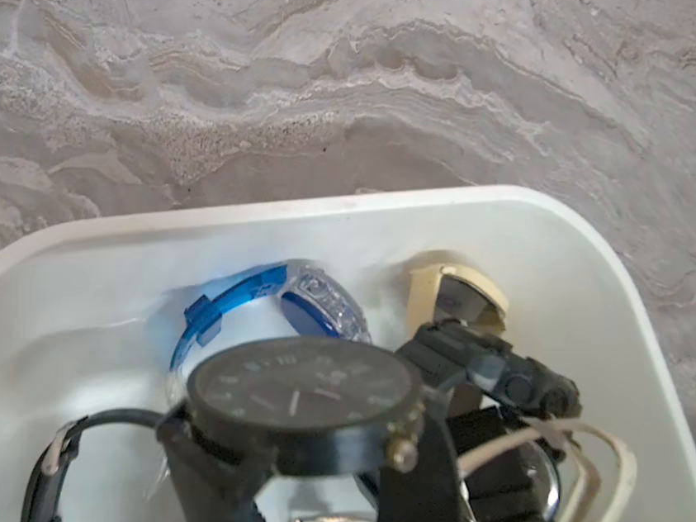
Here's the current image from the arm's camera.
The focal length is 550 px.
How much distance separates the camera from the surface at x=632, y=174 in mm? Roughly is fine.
357 mm.
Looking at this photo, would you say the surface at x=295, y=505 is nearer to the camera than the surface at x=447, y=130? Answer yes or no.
Yes.
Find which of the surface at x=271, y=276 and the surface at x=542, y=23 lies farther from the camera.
The surface at x=542, y=23.
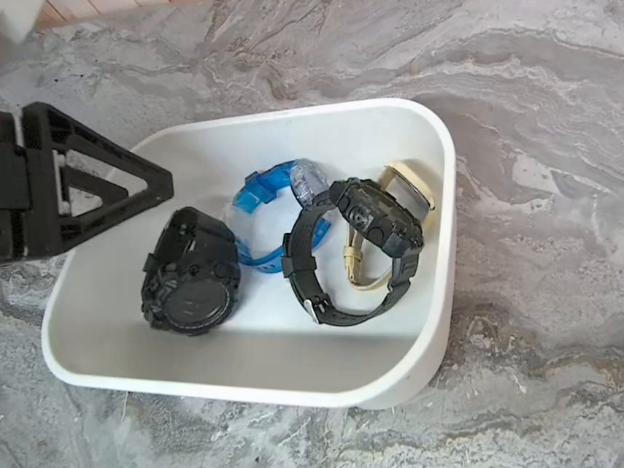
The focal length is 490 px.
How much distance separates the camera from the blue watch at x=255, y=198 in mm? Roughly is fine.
362 mm.
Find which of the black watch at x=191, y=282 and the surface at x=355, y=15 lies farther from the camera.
The surface at x=355, y=15.
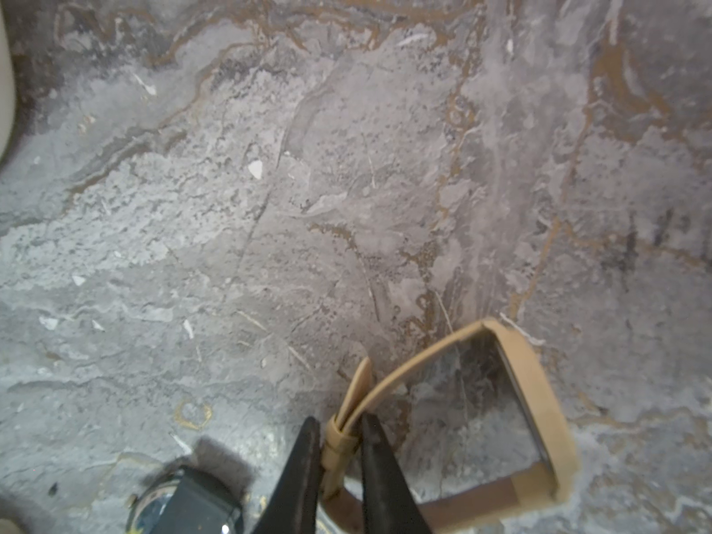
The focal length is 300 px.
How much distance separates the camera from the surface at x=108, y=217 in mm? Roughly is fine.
107 mm.
